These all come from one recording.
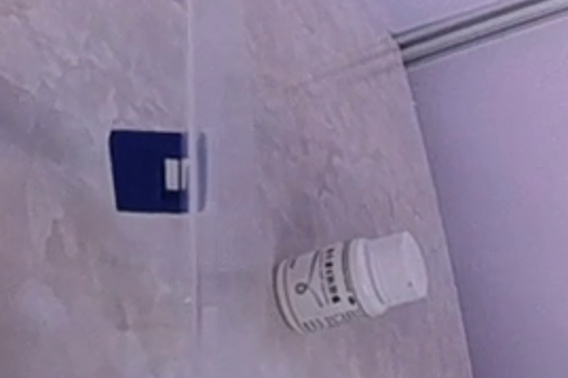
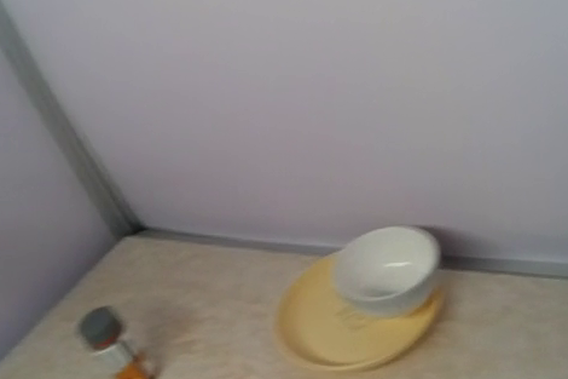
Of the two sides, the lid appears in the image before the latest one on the right.
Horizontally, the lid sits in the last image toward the left.
